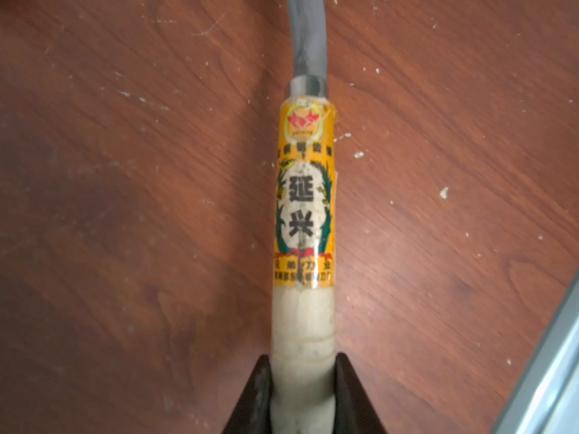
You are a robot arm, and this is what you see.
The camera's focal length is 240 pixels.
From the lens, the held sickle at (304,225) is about 8.4cm away.
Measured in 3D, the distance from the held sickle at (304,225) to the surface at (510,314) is 15.4cm.
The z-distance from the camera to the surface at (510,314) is 14.1cm.
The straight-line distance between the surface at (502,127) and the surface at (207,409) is 22.9cm.
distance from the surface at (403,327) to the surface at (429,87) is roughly 13.4cm
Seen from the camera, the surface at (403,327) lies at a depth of 13.6cm.
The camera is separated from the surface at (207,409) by 12.8cm.
